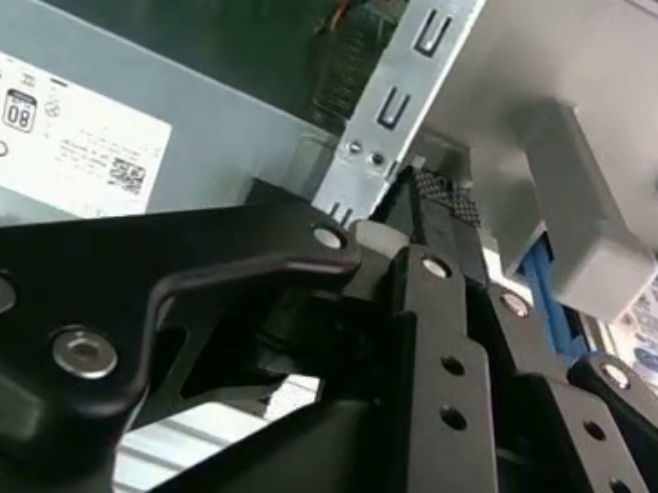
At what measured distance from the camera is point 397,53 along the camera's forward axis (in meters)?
0.182

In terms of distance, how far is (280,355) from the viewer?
0.354 feet

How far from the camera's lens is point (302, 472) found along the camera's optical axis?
0.076 metres

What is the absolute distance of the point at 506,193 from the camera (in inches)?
14.91

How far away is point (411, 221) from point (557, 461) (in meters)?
0.067

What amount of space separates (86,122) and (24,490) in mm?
163

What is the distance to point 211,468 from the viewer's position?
2.88 inches

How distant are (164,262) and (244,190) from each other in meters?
0.131

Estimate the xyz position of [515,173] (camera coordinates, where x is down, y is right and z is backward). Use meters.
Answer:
(-0.038, 0.098, -0.372)

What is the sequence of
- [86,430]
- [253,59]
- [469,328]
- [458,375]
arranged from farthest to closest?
[253,59] > [469,328] > [458,375] > [86,430]

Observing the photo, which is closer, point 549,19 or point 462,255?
point 462,255

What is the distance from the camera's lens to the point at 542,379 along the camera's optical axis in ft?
0.329

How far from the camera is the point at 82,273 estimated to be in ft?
0.274

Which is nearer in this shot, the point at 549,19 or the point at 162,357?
the point at 162,357

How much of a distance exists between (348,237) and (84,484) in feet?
0.188

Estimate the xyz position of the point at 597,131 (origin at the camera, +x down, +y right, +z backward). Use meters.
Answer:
(-0.058, 0.135, -0.356)

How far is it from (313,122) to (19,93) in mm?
85

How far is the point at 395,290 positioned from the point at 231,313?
26 millimetres

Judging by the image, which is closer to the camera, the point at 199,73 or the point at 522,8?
the point at 199,73

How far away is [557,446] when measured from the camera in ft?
0.289

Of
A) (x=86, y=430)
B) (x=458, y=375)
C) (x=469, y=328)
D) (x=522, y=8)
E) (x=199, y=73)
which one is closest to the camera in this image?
(x=86, y=430)

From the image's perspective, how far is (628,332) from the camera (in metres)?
0.300

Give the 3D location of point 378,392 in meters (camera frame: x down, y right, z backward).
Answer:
(0.019, 0.007, -0.096)
